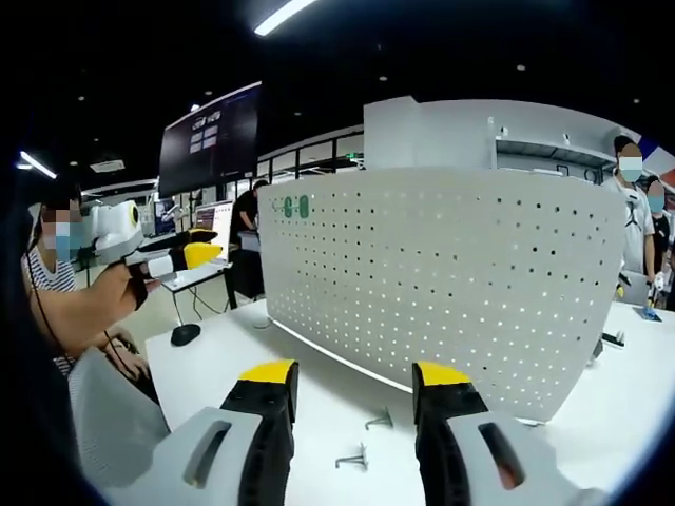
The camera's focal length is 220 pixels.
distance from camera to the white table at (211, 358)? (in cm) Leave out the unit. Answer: 40.0
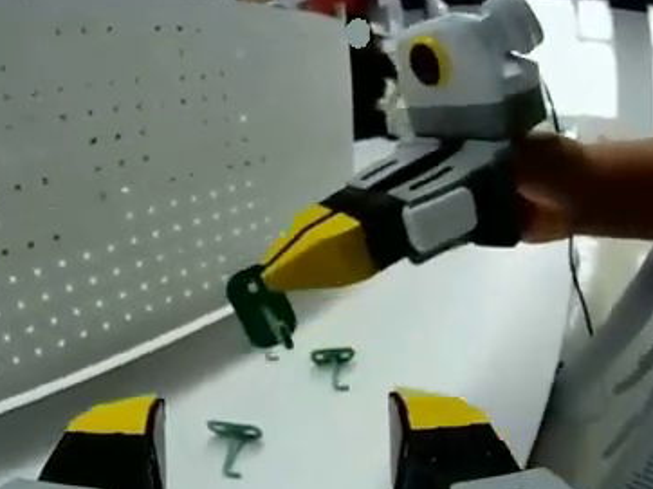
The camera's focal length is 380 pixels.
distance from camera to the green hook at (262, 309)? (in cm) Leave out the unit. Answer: 17.1
